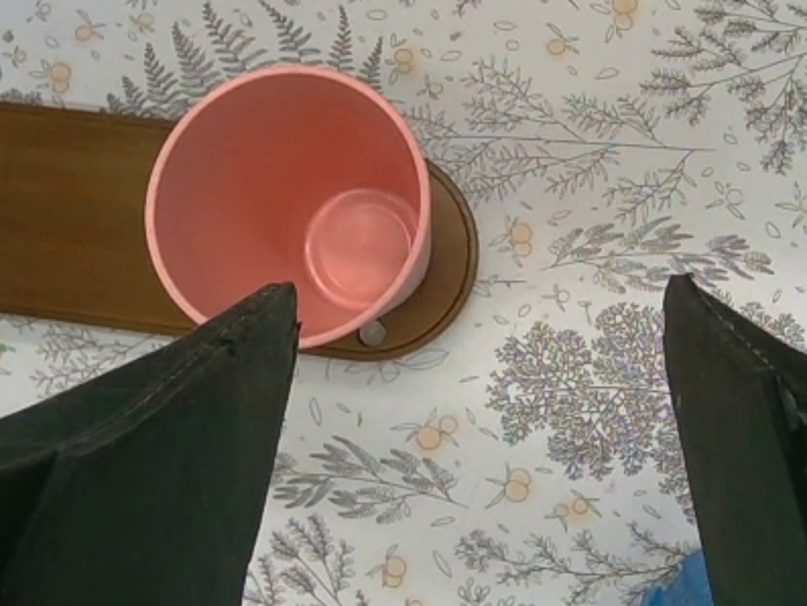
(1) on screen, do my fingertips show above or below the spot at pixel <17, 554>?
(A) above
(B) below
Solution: A
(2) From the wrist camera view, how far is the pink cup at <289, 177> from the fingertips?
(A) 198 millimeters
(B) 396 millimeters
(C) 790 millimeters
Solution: A
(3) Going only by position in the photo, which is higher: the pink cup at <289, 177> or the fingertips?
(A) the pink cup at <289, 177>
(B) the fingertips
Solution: A
